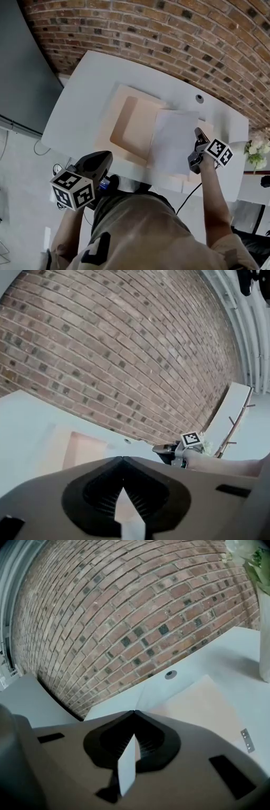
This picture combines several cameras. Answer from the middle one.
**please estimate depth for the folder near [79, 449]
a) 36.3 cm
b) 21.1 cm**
a

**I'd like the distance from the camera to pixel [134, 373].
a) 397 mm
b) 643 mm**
b

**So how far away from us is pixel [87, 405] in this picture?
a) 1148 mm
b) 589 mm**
b

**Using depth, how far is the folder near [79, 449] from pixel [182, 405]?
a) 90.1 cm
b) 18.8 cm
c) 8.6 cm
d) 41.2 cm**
a

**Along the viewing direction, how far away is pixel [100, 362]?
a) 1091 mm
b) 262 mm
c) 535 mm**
c

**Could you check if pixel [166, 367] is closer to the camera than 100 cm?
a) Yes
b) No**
a

